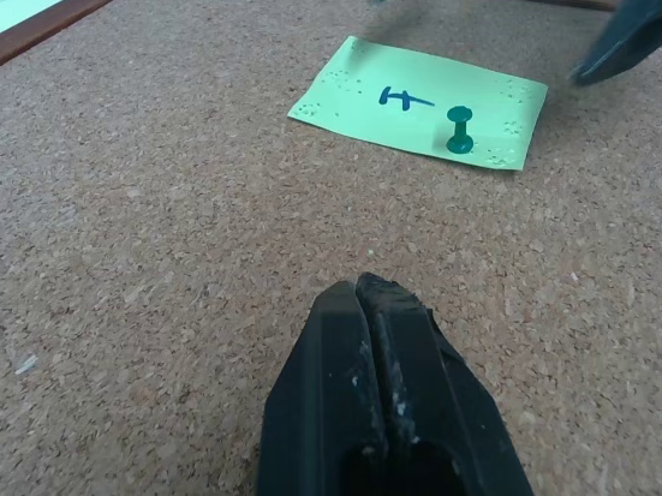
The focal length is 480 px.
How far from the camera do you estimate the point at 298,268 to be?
0.373ft

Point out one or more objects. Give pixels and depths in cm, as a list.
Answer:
- green pushpin (460, 132): 13.9 cm

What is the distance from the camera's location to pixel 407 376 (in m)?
0.07

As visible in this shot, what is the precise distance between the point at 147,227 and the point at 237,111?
57 mm

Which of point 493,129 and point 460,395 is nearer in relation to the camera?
point 460,395

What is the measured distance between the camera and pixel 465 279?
0.11 metres

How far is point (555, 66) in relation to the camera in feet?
0.59

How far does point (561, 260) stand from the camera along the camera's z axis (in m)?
0.12

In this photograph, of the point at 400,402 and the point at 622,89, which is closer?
the point at 400,402

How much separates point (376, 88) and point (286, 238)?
7.7 cm

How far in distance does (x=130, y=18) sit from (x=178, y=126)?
0.09m

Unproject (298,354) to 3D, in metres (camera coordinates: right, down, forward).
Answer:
(-0.005, 0.018, 0.078)

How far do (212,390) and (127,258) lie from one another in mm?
43

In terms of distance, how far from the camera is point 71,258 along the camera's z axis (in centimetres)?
11.5

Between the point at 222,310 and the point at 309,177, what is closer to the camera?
the point at 222,310

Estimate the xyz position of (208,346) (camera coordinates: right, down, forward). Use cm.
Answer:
(-2.6, 2.1, 9.9)

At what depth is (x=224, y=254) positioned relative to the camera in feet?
0.38

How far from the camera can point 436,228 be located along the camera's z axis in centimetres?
12.3
